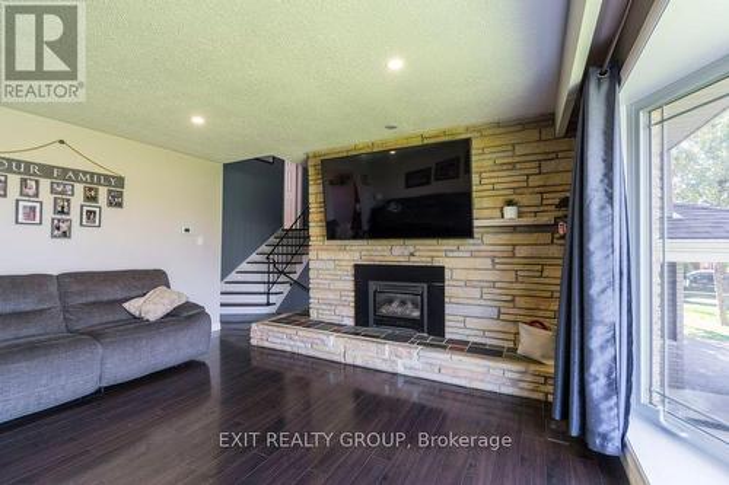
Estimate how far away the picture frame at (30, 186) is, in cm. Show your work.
Endpoints: (29, 177), (29, 198)
Physical size ≈ 18.6 cm
Size in pixels = 198 − 177 = 21 px
Focal length ≈ 330 px
Depth = focal length × physical size / size in pixels = 330 × 18.6 / 21 = 292.3 cm
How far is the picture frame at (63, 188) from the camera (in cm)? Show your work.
Endpoints: (50, 187), (74, 190)
Physical size ≈ 23.5 cm
Size in pixels = √((74 − 50)² + (190 − 187)²) = 24 px
Depth = focal length × physical size / size in pixels = 330 × 23.5 / 24 = 323.1 cm
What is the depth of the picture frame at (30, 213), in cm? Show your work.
Endpoints: (15, 211), (42, 211)
Physical size ≈ 24.5 cm
Size in pixels = 42 − 15 = 27 px
Depth = focal length × physical size / size in pixels = 330 × 24.5 / 27 = 299.4 cm
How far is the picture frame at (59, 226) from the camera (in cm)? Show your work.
Endpoints: (61, 217), (61, 239)
Physical size ≈ 21.0 cm
Size in pixels = 239 − 217 = 22 px
Depth = focal length × physical size / size in pixels = 330 × 21.0 / 22 = 315.0 cm
